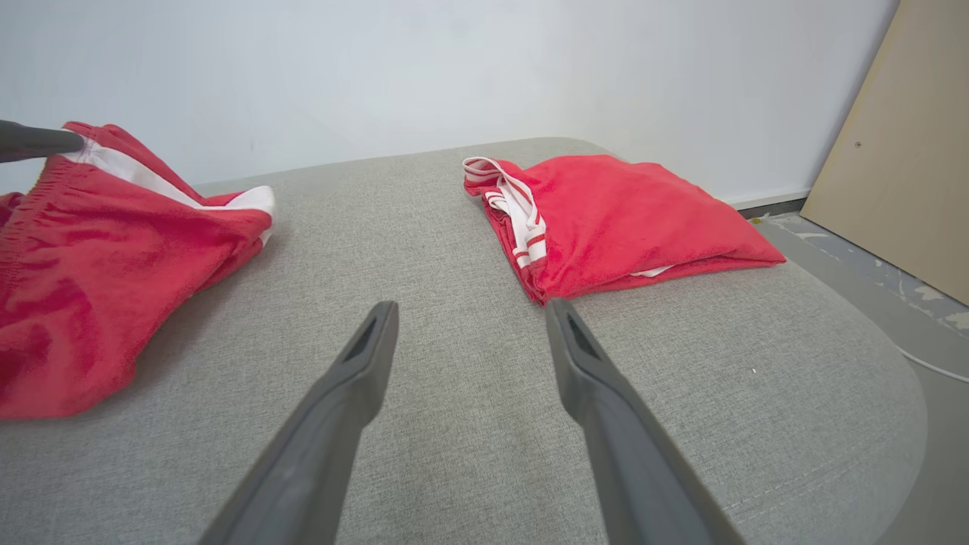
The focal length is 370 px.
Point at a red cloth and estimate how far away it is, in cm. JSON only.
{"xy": [600, 218], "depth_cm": 25.5}
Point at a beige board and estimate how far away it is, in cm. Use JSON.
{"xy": [889, 194], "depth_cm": 76.8}
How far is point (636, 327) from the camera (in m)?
0.225
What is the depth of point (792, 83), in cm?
72.6
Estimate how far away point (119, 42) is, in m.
0.450
